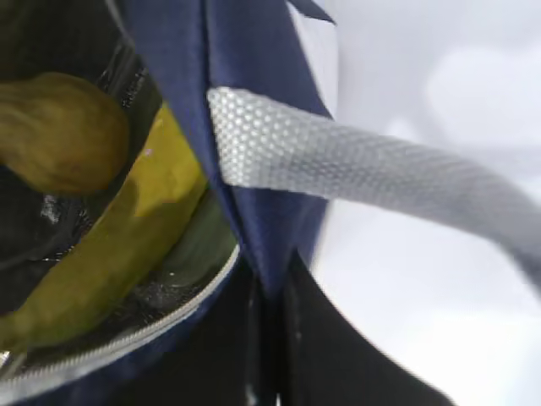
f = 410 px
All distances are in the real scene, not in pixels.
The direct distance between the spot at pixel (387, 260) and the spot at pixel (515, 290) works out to 7.0 centimeters.
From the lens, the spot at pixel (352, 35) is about 27.0 centimeters away.
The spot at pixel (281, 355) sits 9.6 centimeters from the camera.
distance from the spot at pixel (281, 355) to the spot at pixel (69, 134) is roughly 17.5 centimeters
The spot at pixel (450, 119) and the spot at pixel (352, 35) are 8.2 centimeters apart.
